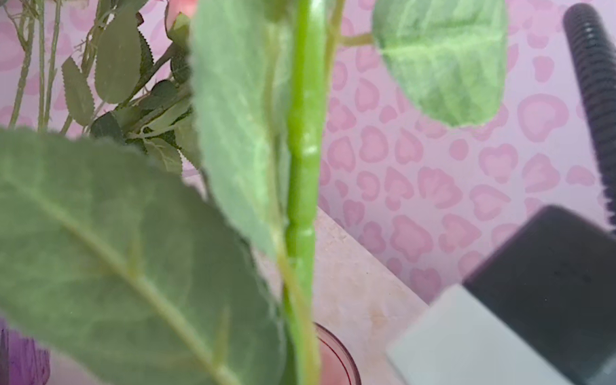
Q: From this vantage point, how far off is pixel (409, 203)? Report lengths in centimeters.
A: From where the picture was taken, pixel (409, 203) is about 90.9 centimetres away.
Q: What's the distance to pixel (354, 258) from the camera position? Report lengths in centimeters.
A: From where the picture was taken, pixel (354, 258) is about 88.1 centimetres away.
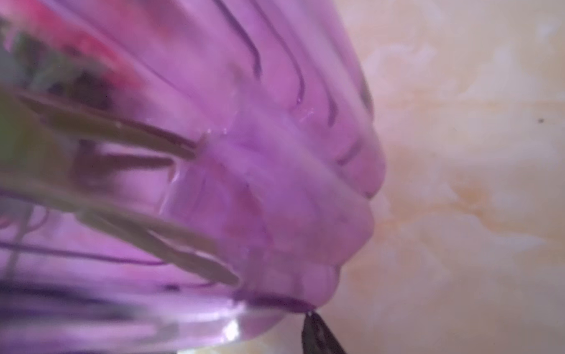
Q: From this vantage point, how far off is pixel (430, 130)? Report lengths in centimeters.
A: From where the picture was taken, pixel (430, 130) is about 11.2 centimetres away.
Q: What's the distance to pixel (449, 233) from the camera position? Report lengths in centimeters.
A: From where the picture was taken, pixel (449, 233) is about 10.4 centimetres away.
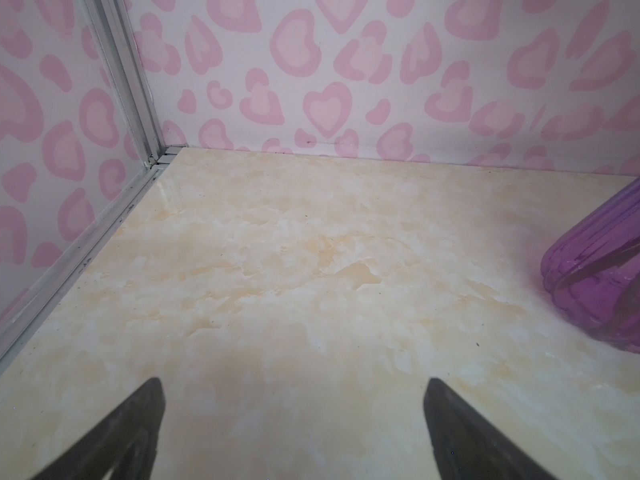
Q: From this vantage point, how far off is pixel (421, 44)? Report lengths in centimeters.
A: From where the picture was taken, pixel (421, 44) is about 36.7 centimetres away.
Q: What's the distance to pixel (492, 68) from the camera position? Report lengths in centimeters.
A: From where the picture was taken, pixel (492, 68) is about 38.8 centimetres away.
